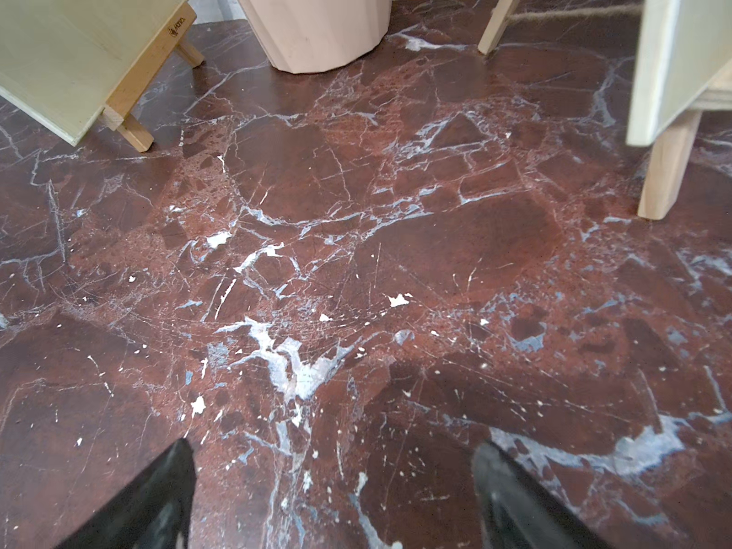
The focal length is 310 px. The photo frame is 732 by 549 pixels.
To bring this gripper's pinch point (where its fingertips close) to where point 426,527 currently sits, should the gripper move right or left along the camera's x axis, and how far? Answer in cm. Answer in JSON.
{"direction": "right", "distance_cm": 3.8}

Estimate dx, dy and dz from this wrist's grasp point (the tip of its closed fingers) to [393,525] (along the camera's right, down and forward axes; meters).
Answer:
(0.023, 0.061, 0.055)

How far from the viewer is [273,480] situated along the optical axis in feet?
0.53

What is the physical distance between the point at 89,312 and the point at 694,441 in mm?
382

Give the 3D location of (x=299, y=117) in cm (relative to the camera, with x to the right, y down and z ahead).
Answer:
(-7.1, -15.2, 31.5)

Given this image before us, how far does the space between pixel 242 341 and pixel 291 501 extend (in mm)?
93

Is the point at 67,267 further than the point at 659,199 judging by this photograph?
Yes

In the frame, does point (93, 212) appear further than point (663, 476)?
Yes

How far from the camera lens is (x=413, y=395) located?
17.7cm

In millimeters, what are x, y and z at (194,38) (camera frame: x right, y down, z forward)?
(-261, -334, 442)

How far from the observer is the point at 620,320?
189 mm

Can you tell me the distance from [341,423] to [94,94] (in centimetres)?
36.2

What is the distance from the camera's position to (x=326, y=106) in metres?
0.32

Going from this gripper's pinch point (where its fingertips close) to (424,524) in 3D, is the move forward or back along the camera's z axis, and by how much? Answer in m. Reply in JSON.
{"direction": "forward", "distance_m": 0.055}

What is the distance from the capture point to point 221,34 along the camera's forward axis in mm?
432

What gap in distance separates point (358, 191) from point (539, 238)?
0.435 ft

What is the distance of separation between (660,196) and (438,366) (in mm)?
163

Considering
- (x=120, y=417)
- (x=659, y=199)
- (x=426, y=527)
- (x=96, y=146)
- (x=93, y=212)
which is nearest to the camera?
(x=426, y=527)

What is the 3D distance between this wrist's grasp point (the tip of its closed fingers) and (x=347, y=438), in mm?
82

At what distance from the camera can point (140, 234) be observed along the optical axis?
0.26m

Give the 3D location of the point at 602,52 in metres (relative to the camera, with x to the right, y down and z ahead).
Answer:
(0.209, -0.185, 0.304)

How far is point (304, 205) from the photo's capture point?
0.26 m

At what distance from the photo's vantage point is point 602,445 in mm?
161

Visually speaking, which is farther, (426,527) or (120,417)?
(120,417)

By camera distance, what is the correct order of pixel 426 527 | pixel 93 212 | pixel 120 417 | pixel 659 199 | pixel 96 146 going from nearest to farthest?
pixel 426 527 → pixel 120 417 → pixel 659 199 → pixel 93 212 → pixel 96 146

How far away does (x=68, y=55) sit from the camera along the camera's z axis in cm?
25.8

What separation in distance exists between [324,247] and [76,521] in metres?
0.21
